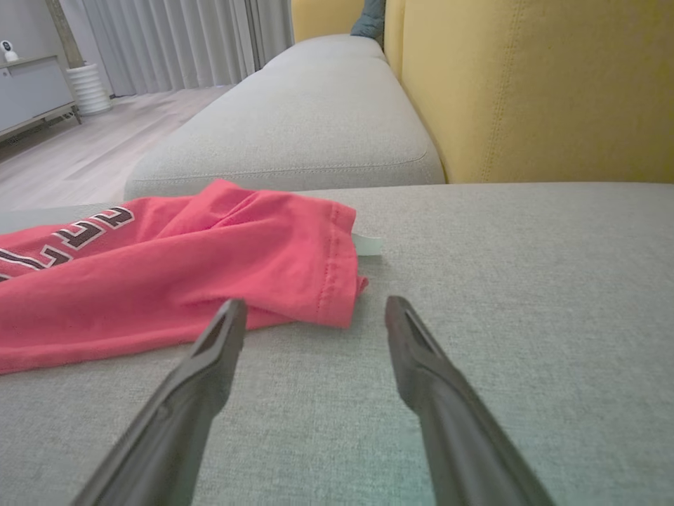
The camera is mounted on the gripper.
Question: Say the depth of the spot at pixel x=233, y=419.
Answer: 15.5 cm

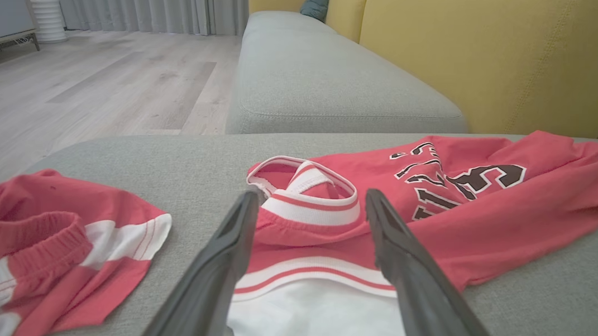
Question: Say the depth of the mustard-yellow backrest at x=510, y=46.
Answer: 56.0 cm

